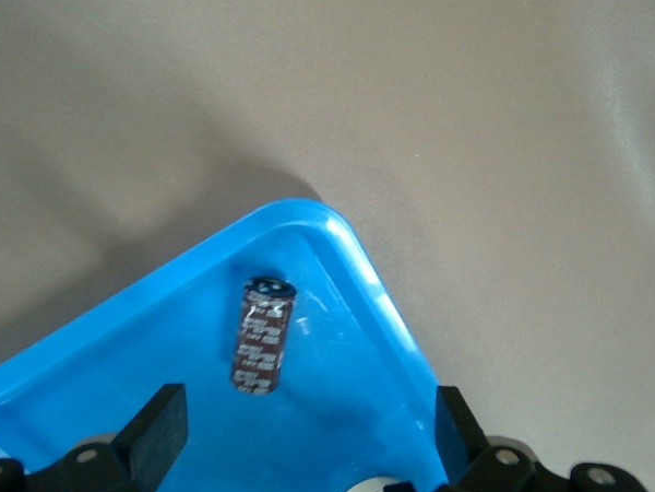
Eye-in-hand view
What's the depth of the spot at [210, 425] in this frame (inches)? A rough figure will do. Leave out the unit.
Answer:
11
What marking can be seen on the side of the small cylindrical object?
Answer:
Its side bears repeated rows of pale printed text.
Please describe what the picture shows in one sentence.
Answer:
A small dark brown cylindrical component with pale printing lies in a shiny blue plastic tray on a plain beige surface, with black gripper fingers visible at the lower edge.
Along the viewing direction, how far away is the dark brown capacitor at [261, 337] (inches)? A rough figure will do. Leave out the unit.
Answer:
9
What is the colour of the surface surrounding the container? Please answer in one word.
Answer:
Beige
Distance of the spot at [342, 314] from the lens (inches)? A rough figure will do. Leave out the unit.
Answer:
10
